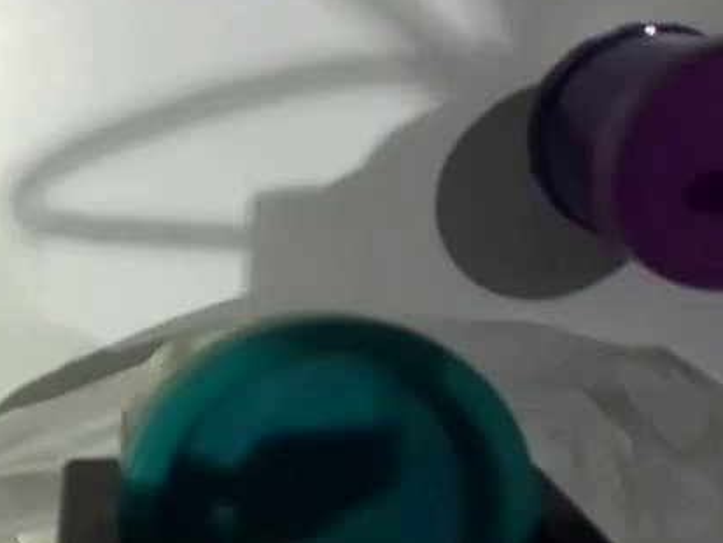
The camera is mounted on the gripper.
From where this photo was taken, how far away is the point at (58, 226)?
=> Looks like 289 mm.
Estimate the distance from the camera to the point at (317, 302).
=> I'd say 302 mm.
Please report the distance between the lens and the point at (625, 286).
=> The point at (625, 286) sits about 311 mm away.
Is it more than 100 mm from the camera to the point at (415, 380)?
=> Yes.
